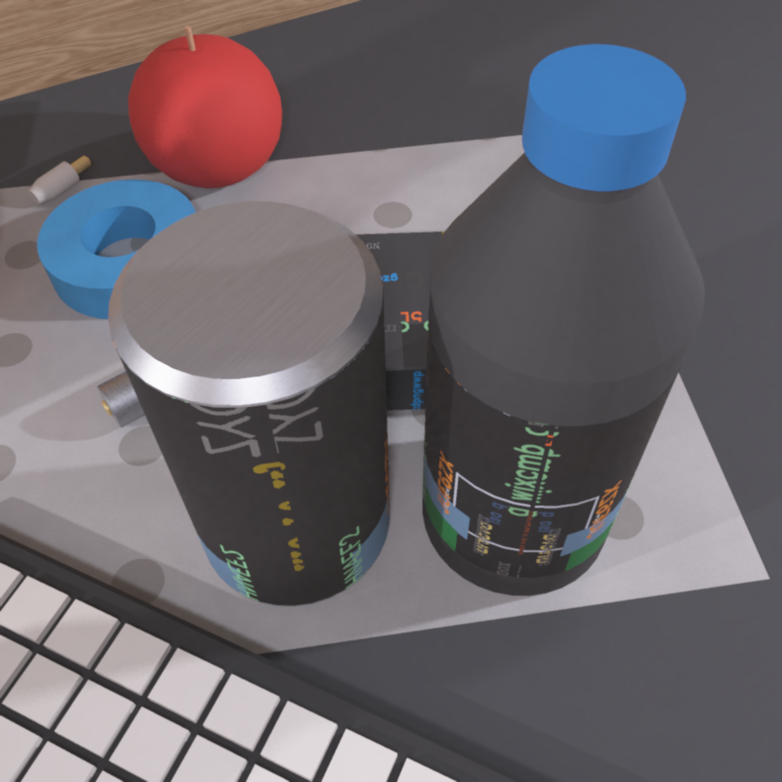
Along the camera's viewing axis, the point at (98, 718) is 242 mm out.
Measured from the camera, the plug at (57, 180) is 396 mm away.
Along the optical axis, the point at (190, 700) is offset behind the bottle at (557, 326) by 64 mm.
